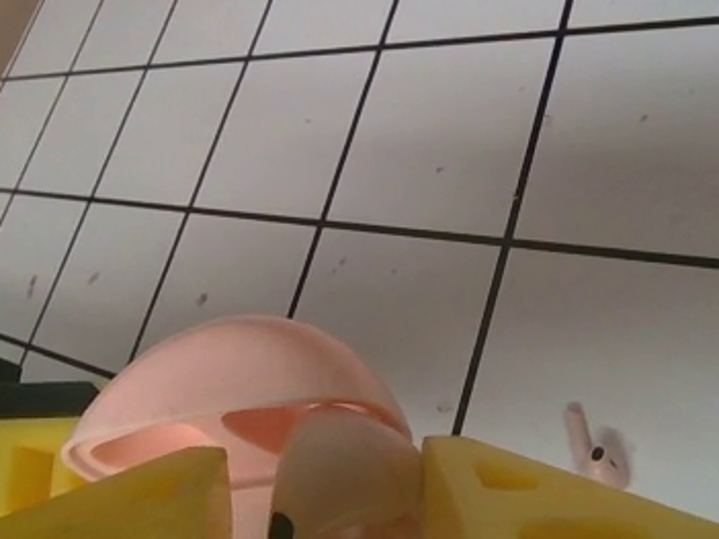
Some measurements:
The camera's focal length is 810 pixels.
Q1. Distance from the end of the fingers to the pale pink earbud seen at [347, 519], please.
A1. 7 mm

